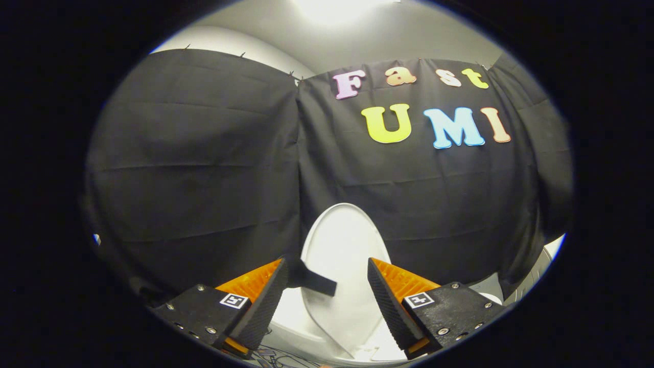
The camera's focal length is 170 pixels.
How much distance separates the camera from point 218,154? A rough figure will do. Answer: approx. 0.73 metres
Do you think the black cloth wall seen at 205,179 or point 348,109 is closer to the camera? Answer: the black cloth wall seen at 205,179
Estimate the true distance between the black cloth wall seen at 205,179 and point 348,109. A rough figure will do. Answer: approx. 1.08 metres
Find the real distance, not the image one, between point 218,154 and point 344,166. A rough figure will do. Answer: approx. 0.77 metres
